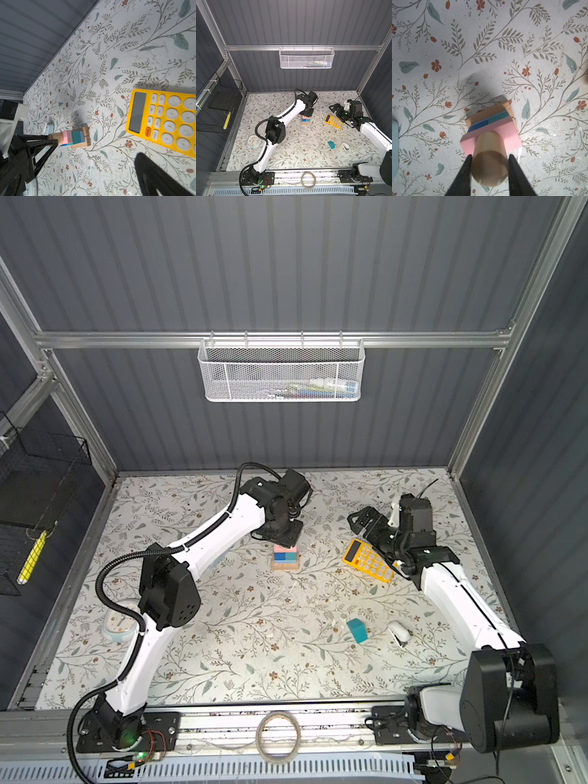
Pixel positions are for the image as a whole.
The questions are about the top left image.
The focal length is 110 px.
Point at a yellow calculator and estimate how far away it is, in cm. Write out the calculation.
Pixel: (184, 129)
Opposite edges: (183, 153), (190, 94)
Apparent size = √((190 − 183)² + (153 − 94)²) = 59 px
Physical size ≈ 8.5 cm
Depth = focal length × physical size / apparent size = 110 × 8.5 / 59 = 15.8 cm
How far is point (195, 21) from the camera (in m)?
0.18
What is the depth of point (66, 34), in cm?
47.3
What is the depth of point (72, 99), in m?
0.39
